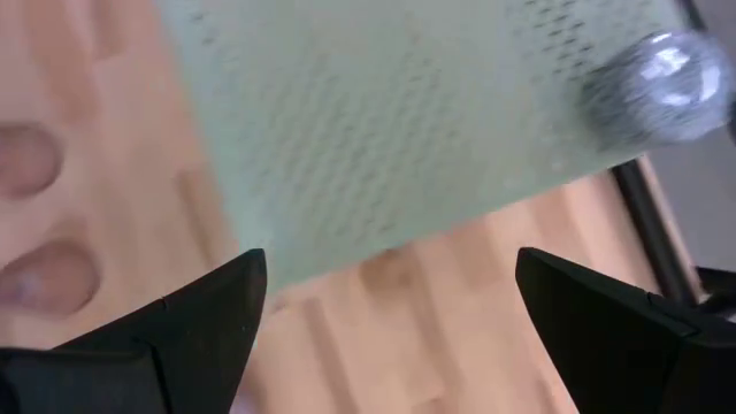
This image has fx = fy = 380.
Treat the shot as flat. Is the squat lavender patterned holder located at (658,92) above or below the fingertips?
above
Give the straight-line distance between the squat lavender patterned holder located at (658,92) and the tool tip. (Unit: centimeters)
18.7 cm
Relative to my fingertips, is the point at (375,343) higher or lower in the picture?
lower
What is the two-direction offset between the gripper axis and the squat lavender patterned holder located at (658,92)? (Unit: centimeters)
right: 14.5 cm and up: 4.2 cm
